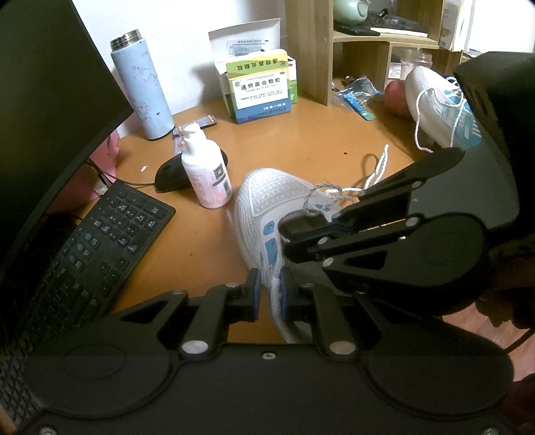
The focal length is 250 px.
1. Could you estimate the x, y, z coordinates of the black mouse relative to the camera? I'd like them in m, and the axes are x right, y down, z forward.
(-0.136, -0.055, 0.326)
2. Estimate where the white bottle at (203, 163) is relative to the camera in 3D, returning x, y, z in m with axes x right, y down, z forward.
(-0.069, -0.056, 0.253)
3. Please provide the camera-relative position of the white shoe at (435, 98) as an (x, y, z) triple in m, using the convention x right, y down, z forward.
(0.246, -0.174, 0.276)
